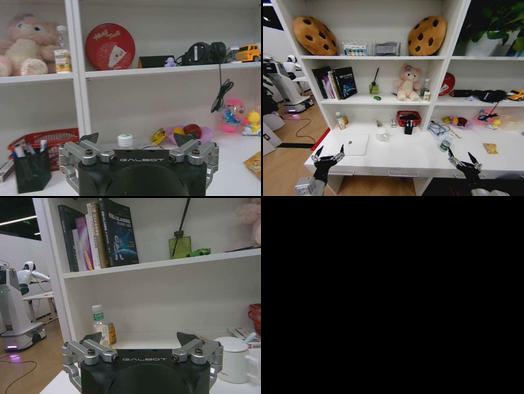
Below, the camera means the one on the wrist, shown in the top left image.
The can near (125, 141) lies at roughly 34.6 cm from the camera.
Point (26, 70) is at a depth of 50.2 cm.
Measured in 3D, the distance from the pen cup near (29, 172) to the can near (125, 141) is 32.9 cm.
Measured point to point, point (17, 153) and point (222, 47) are 80.9 cm apart.
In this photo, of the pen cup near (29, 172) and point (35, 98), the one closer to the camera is the pen cup near (29, 172).
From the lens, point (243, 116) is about 80.9 cm away.
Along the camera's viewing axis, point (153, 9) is 78.2 cm out.
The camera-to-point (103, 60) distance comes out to 67.7 cm.
